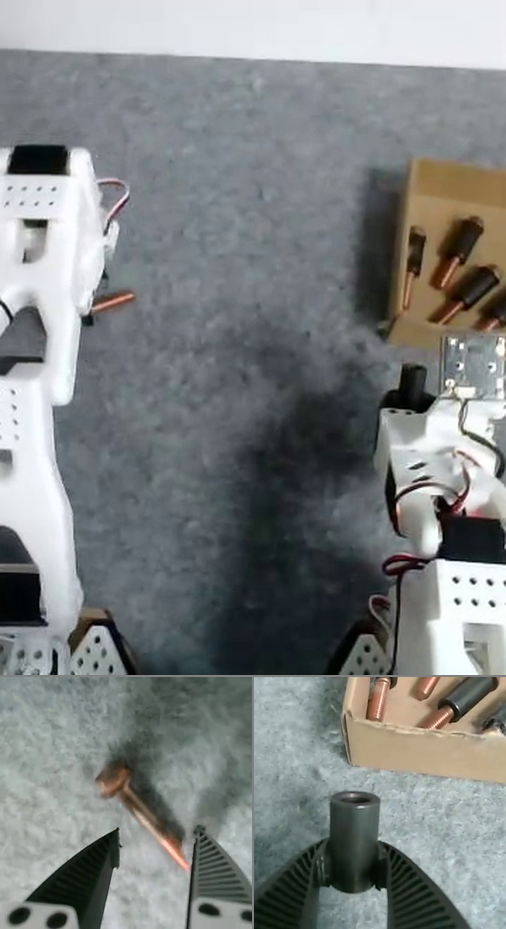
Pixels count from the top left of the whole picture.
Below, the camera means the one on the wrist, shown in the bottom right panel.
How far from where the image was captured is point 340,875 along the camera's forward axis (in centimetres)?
11.5

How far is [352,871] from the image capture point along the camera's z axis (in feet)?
0.37

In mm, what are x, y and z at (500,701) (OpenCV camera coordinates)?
(81, -67, 201)

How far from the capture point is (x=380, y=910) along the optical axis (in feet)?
0.49

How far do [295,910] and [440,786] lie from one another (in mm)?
116

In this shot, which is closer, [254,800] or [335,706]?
[254,800]

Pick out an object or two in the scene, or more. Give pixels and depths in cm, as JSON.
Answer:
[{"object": "black sleeve", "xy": [355, 838], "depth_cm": 10.9}, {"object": "box", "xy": [453, 754], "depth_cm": 15.3}]

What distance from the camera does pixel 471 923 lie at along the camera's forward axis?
0.15 metres

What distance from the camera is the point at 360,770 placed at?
180 mm

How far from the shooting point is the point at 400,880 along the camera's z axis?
0.337ft

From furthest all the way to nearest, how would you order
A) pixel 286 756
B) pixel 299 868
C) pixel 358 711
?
pixel 286 756, pixel 358 711, pixel 299 868

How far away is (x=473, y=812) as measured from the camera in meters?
0.17

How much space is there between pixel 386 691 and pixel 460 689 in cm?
4.6

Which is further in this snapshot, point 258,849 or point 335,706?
point 335,706

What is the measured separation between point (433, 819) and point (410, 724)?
6.5 cm

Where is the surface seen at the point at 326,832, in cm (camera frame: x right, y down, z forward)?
(-2.9, 1.6, 16.4)

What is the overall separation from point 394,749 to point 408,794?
0.03 meters

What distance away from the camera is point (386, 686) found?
0.19 m
